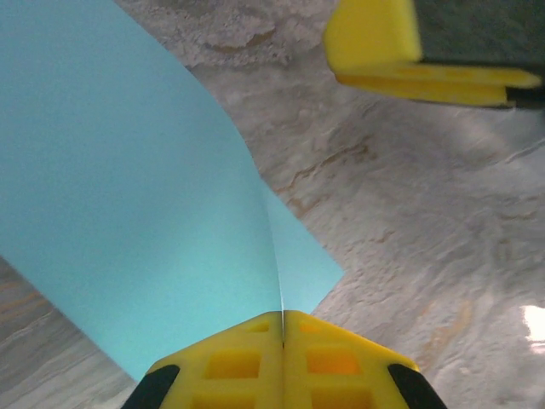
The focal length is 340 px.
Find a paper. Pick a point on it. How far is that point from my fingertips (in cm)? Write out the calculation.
Where the fingertips would meet: at (281, 330), depth ~ 9.3 cm
Paper: at (142, 221), depth ~ 14.1 cm
Ahead = object depth - fingertip depth = 14.1 - 9.3 = 4.8 cm
Right of the fingertips ~ -5.8 cm
Down from the fingertips ~ -2.8 cm
Straight-line distance = sqrt(ahead**2 + right**2 + down**2) = sqrt(4.8**2 + (-5.8)**2 + (-2.8)**2) = 8.0 cm
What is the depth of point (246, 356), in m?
0.07
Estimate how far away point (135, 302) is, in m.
0.14
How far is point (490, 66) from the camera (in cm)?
8.1
